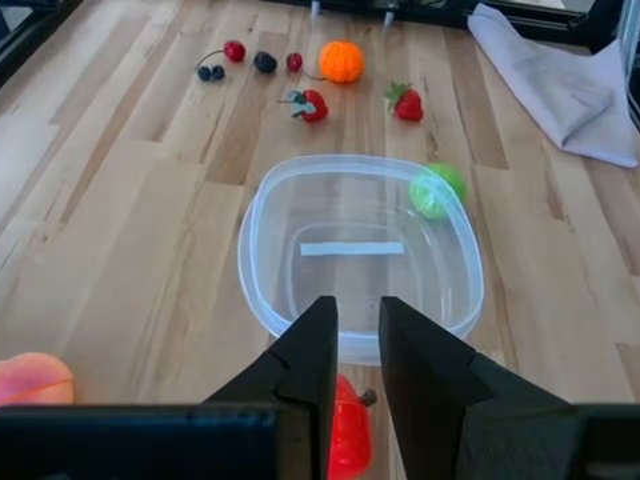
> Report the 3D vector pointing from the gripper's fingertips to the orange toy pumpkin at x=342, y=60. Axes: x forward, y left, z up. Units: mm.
(381, -8, 229)
